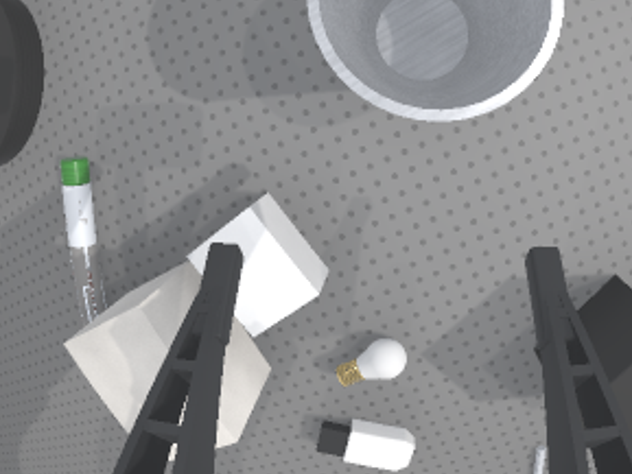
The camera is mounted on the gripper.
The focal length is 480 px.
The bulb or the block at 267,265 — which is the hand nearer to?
the block
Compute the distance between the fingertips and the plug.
6.9 inches
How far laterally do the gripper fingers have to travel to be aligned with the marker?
left 6.3 inches
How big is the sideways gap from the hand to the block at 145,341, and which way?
left 3.8 inches
